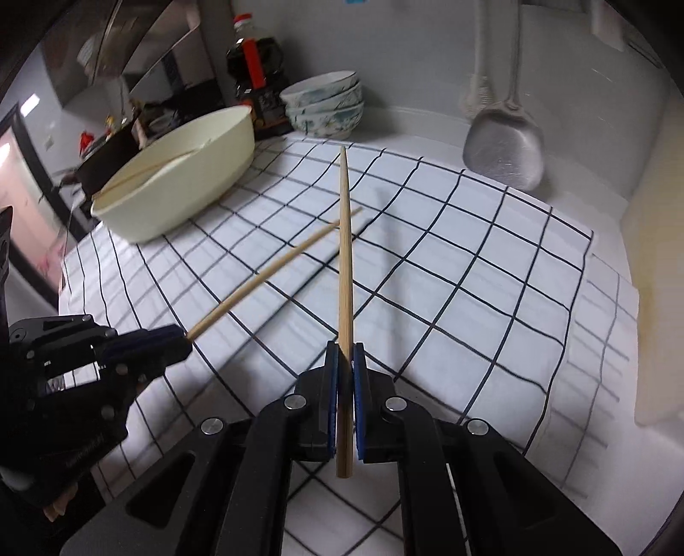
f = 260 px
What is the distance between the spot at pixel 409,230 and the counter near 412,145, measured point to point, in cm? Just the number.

19.0

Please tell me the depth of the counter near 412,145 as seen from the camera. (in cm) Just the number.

32.0

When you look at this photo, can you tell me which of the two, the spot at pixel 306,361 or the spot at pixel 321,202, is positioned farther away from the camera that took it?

spot at pixel 321,202

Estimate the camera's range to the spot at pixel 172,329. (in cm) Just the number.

13.3

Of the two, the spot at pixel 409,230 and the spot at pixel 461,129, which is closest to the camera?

spot at pixel 409,230

